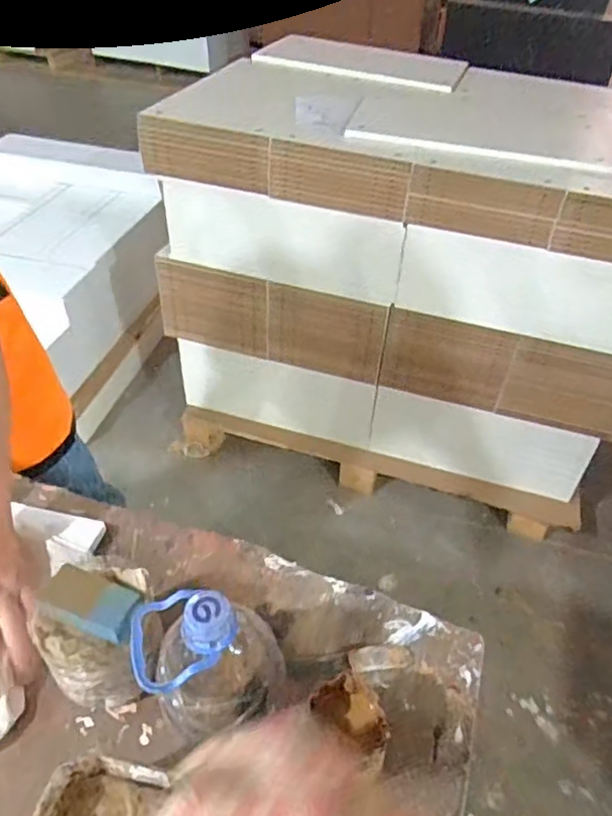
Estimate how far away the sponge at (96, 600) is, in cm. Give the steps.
Opposite edges: (37, 591), (129, 635)
Real size ≈ 7.4 cm
Size in pixels = sqrt((129 - 37)^2 + (635 - 591)^2) = 102 px
Focal length ≈ 610 px
Distance from the camera = focal length * real size / size in pixels = 610 * 7.4 / 102 = 44.3 cm
